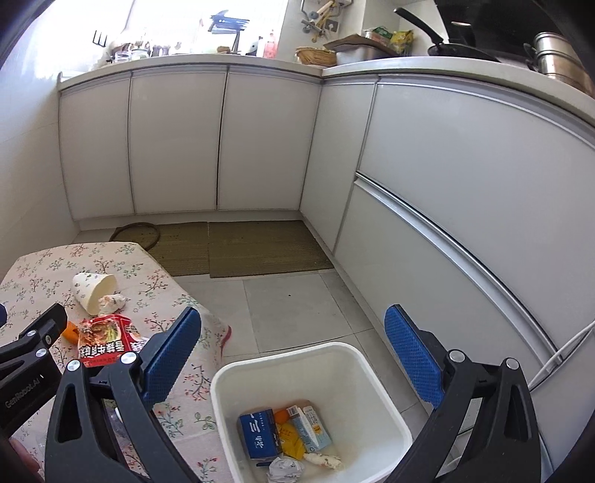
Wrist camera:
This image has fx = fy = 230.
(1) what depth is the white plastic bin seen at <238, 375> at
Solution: 273 mm
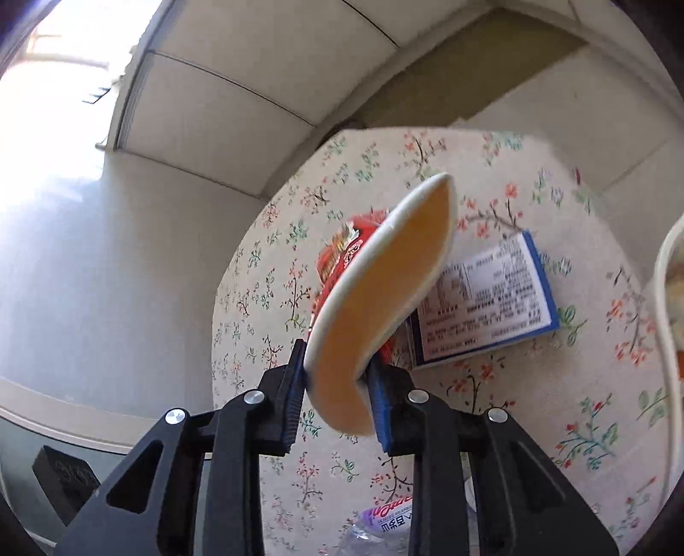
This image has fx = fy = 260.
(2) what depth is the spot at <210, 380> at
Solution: 574 mm
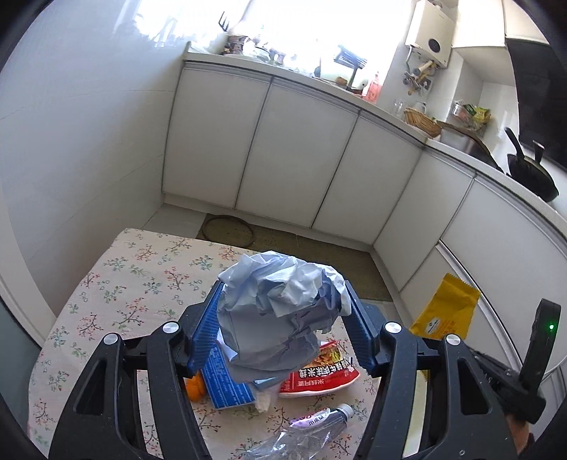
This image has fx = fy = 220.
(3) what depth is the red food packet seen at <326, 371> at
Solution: 279 mm
